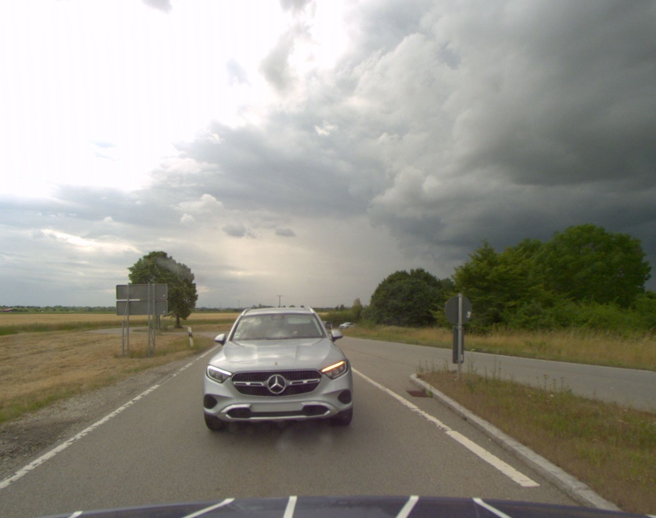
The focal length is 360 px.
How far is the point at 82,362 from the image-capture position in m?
12.1

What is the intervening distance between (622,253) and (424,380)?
81.5 ft

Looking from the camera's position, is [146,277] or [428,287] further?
[428,287]

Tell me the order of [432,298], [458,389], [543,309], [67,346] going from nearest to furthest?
1. [458,389]
2. [67,346]
3. [543,309]
4. [432,298]

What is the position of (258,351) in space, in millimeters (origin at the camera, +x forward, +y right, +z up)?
(4982, -1029, -1342)

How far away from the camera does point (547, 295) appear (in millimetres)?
23543

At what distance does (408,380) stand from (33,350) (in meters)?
17.6

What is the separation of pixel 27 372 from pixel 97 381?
164 inches

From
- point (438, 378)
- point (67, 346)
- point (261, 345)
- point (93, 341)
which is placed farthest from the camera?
point (93, 341)

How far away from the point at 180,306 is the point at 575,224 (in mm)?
40680

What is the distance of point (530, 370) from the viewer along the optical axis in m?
10.3

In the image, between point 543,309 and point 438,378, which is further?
point 543,309

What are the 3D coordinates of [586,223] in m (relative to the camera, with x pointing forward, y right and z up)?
(29.13, 18.68, 2.29)

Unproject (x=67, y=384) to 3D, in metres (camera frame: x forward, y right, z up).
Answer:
(8.14, -6.66, -3.15)

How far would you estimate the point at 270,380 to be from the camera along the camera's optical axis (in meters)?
3.82

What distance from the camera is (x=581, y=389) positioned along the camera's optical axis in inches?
308

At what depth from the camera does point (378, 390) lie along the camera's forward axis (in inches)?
285

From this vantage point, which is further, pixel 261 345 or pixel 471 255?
pixel 471 255

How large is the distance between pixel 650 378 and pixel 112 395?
42.4 ft

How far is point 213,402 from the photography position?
12.2ft

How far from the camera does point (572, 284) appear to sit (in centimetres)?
2946

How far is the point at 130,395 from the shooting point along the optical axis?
6922mm

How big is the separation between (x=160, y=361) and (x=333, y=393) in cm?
1020
